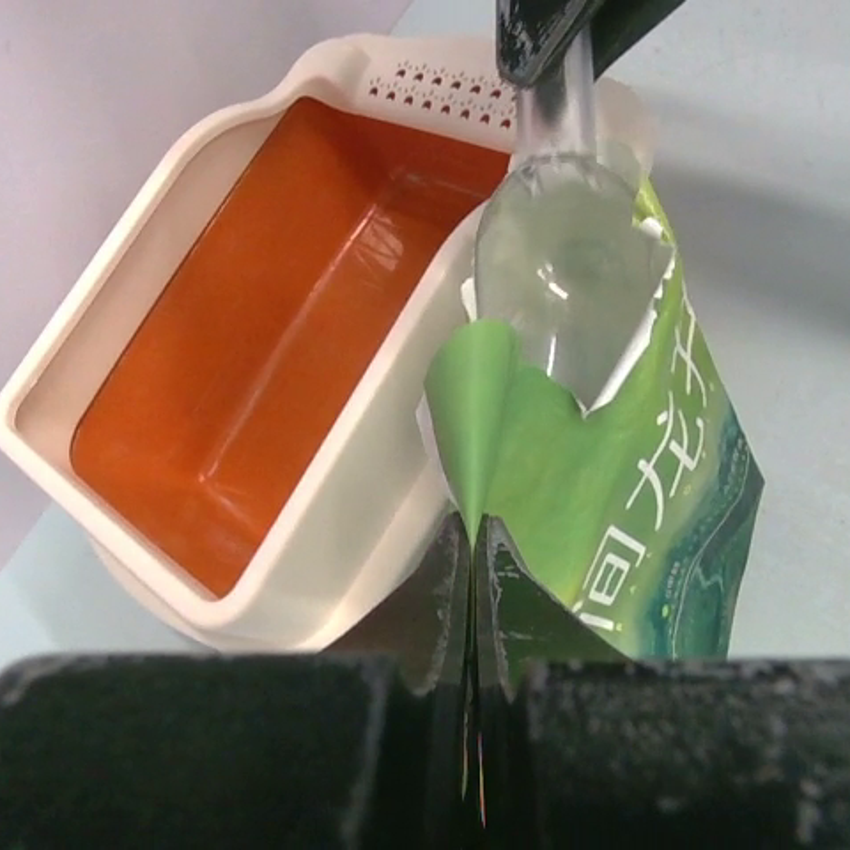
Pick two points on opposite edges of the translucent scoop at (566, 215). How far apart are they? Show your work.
True span ~ 5.2 cm
Edges: (494, 194), (661, 243)
Span in pixels = sqrt((661 - 494)**2 + (243 - 194)**2) = 174 px
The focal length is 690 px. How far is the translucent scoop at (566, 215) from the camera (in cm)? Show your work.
Depth = focal length * true span / span in pixels = 690 * 5.2 / 174 = 20.6 cm
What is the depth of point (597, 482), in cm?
18.9
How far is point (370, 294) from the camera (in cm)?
54.3
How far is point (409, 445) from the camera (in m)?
0.35
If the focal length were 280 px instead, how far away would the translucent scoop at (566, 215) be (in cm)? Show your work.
Depth = focal length * true span / span in pixels = 280 * 5.2 / 174 = 8.4 cm
